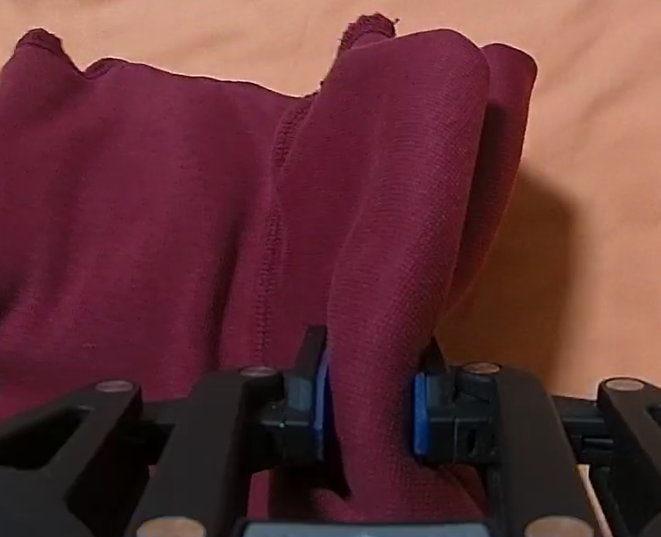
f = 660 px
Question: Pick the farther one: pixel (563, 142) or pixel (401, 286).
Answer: pixel (563, 142)

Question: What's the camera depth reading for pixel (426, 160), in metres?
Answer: 0.129

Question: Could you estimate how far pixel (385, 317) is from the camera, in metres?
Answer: 0.123

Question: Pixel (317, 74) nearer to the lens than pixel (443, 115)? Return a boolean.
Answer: false

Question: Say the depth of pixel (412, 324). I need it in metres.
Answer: 0.123

